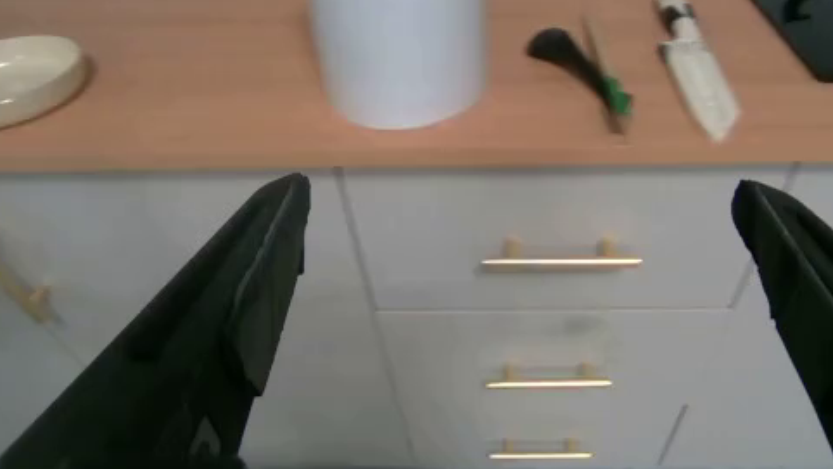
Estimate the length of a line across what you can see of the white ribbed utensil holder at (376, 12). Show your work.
Real span: about 12.8 cm
Opposite edges: (311, 15), (482, 9)
Span in the image = sqrt((482 - 311)^2 + (15 - 9)^2) = 171 px
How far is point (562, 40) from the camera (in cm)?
52.0
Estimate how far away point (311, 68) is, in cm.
51.9
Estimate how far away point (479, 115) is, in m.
0.470
